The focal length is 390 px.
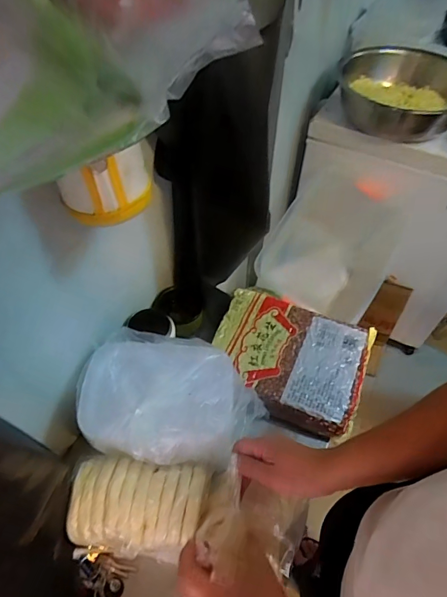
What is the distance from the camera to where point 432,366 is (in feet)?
5.59

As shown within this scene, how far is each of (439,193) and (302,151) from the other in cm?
46.7

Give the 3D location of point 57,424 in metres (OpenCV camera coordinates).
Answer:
(-0.278, 0.212, 0.648)

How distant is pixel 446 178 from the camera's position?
3.922ft

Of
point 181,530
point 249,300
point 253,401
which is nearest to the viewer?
point 181,530

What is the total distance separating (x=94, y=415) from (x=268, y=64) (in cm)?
48.9

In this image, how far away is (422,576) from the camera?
0.30 m

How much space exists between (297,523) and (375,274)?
3.721 ft

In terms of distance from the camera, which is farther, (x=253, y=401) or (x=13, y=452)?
(x=253, y=401)

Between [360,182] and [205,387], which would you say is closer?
[205,387]

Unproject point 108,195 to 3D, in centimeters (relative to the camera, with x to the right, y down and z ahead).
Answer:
(-11.3, -10.0, 39.0)

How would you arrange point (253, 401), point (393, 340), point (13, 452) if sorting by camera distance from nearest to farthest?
point (13, 452)
point (253, 401)
point (393, 340)

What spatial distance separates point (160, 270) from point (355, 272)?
3.132ft

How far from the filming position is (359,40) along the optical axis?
153.9 centimetres

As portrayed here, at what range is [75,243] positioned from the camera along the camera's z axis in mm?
513

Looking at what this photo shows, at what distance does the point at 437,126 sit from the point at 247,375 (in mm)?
894

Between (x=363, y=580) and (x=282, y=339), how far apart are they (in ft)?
1.39

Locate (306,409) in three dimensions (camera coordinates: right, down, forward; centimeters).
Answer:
(14.1, 19.0, 66.3)

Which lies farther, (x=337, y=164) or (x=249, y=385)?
(x=337, y=164)

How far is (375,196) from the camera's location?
1297 mm

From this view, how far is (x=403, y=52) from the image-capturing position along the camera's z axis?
1.32 meters

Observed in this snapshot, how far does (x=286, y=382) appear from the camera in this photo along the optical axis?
0.69m

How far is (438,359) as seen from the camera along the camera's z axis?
172.6 cm
